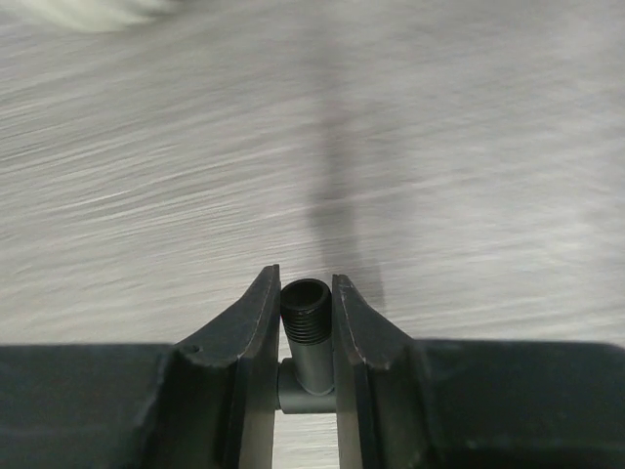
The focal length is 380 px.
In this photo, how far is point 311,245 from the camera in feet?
0.691

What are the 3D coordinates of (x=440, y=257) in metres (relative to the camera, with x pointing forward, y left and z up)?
(0.202, -0.067, -0.012)

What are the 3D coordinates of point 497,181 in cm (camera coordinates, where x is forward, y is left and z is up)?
(18.7, -9.0, 2.6)

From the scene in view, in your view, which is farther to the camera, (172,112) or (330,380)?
(172,112)

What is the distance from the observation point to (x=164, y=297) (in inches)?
9.19

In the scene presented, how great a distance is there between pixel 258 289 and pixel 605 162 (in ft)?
0.570

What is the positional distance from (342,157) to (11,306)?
0.240m

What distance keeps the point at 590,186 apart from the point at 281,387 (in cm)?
17.2

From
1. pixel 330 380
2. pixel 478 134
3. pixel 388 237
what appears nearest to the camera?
pixel 330 380

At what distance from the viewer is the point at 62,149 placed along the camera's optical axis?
0.704 ft

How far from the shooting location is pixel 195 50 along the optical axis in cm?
18.9

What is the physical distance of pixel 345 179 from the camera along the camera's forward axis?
19.7cm

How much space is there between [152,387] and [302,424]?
23.2 centimetres

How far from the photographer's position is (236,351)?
0.240ft

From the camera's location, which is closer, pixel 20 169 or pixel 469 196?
pixel 469 196

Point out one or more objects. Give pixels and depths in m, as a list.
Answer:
- small T-shaped fitting [306, 312]: 0.134 m

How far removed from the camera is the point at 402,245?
203 mm

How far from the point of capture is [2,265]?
0.799 feet
